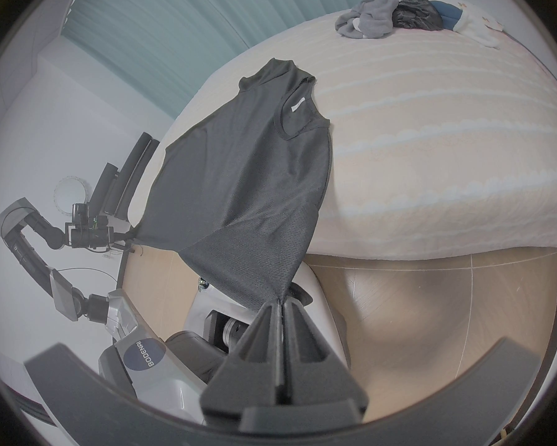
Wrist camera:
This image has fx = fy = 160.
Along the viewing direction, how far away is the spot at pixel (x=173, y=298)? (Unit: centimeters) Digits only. 92.4
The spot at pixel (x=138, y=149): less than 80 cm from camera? No
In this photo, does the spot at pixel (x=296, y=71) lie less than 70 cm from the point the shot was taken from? Yes
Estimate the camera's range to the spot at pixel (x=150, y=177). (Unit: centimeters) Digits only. 60.4
